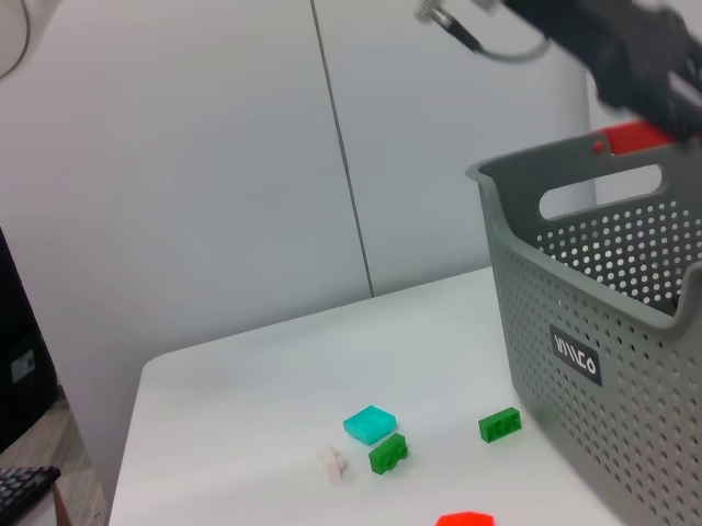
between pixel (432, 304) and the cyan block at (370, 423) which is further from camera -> pixel (432, 304)
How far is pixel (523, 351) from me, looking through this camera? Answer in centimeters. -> 50.1 cm
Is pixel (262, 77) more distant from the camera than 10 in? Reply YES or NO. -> YES
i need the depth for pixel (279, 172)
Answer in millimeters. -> 809 mm
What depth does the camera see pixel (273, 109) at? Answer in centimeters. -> 78.5 cm
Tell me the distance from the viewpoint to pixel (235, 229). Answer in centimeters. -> 82.1 cm
